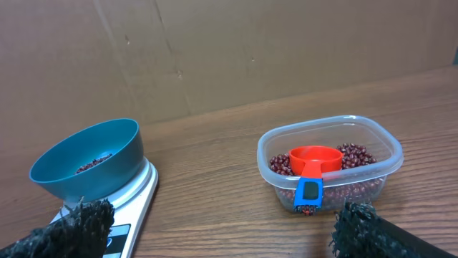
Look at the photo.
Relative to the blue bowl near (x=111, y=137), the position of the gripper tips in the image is lower.
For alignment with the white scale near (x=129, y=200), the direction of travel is left.
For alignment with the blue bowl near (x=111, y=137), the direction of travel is left.
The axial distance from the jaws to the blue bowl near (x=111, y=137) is 13 inches.
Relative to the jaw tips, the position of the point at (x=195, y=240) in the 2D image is lower.
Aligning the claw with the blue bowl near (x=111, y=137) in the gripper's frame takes 9 inches to the left and 5 inches down.
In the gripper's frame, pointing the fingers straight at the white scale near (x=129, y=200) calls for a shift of 6 inches to the left and 7 inches down.
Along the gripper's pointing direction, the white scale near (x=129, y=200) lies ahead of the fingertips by 8 inches.
